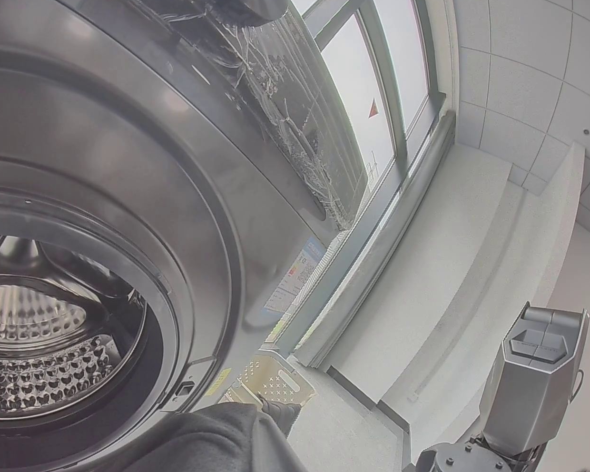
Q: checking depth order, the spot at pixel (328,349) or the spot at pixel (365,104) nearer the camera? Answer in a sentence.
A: Of the spot at pixel (328,349) and the spot at pixel (365,104), the lower depth value goes to the spot at pixel (365,104).
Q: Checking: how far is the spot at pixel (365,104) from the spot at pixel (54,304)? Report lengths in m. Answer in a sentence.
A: The estimated distance from the spot at pixel (54,304) to the spot at pixel (365,104) is 1.77 m.
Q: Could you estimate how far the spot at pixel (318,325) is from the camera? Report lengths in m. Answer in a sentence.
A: The spot at pixel (318,325) sits 1.98 m from the camera.
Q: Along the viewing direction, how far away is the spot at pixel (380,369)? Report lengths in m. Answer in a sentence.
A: Looking through the camera, the spot at pixel (380,369) is about 1.99 m away.
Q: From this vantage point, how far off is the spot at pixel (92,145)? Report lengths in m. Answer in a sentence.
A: The spot at pixel (92,145) sits 0.10 m from the camera.
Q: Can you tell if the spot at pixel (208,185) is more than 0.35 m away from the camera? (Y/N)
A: N
